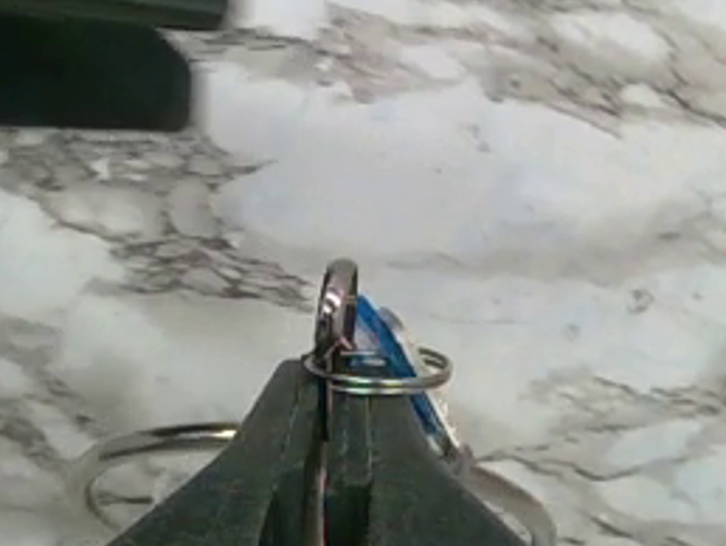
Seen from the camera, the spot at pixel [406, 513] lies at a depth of 4 inches.
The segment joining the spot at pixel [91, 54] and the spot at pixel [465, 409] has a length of 7 inches.
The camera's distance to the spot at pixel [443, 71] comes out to 15 inches.
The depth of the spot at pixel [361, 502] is 4 inches.
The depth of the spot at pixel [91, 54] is 8 inches.
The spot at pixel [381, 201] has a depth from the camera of 14 inches.
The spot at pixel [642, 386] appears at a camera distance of 13 inches.
